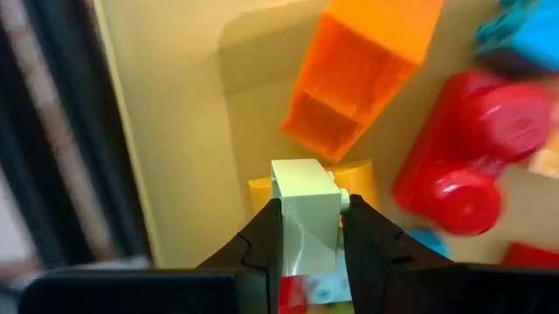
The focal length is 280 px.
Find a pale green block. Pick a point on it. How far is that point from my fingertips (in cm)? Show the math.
Where the fingertips would meet: at (308, 209), depth ~ 11.0 cm
Pale green block: at (303, 214), depth ~ 9.1 cm
Ahead = object depth - fingertip depth = 9.1 - 11.0 = -1.9 cm
Right of the fingertips ~ -0.3 cm
Down from the fingertips ~ -0.2 cm
Total distance = sqrt(ahead**2 + right**2 + down**2) = sqrt((-1.9)**2 + (-0.3)**2 + (-0.2)**2) = 1.9 cm
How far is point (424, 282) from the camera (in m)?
0.048
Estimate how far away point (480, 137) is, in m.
0.101
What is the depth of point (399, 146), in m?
0.137
